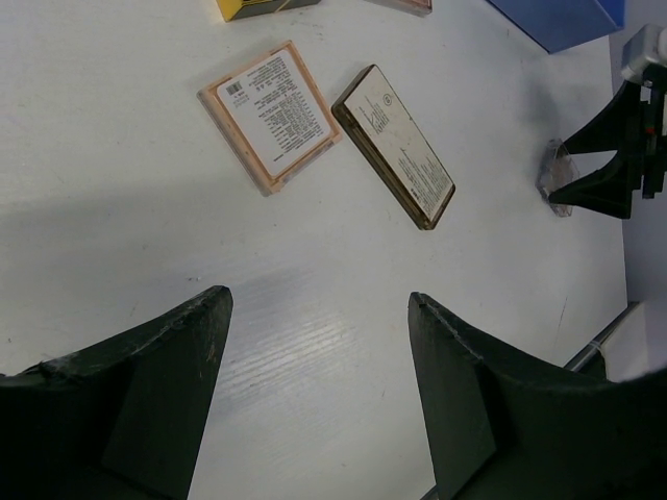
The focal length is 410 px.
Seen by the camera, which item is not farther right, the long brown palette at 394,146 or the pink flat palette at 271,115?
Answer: The pink flat palette.
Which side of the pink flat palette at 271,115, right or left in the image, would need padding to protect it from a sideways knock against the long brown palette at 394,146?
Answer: Right.
